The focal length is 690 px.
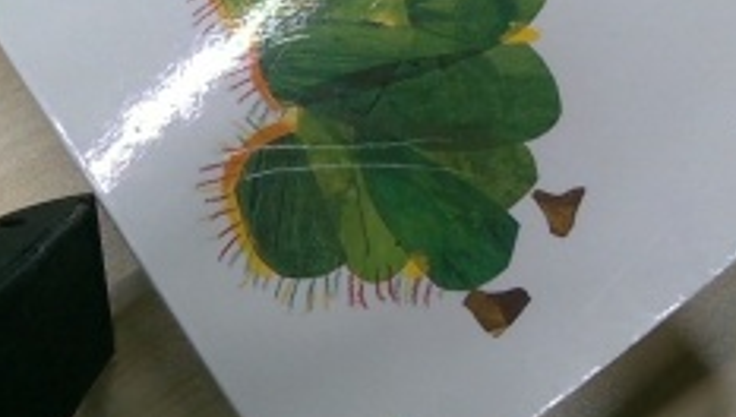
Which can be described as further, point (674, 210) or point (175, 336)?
point (175, 336)

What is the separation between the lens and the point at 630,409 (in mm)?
99

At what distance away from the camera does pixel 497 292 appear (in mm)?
83

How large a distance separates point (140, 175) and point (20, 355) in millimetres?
23

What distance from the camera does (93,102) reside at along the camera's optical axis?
3.19 inches

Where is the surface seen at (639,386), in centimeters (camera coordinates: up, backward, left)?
(-2.6, -9.9, -4.0)

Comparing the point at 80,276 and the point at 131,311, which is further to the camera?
the point at 131,311

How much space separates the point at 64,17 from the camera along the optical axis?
8.5cm

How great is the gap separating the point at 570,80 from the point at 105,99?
55 mm

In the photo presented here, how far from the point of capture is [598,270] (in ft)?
0.275

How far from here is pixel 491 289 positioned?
8.4 centimetres

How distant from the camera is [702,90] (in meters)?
0.079

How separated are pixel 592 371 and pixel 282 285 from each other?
1.51 inches

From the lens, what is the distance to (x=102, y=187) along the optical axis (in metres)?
0.078

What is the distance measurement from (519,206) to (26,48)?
0.208ft

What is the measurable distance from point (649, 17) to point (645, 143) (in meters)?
0.016

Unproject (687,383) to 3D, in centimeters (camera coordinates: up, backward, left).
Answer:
(-2.6, -10.0, -4.7)

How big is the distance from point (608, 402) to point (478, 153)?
4.2 cm

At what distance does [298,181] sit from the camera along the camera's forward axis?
0.284 feet

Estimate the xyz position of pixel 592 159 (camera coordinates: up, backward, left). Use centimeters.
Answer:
(0.6, -8.0, -2.7)
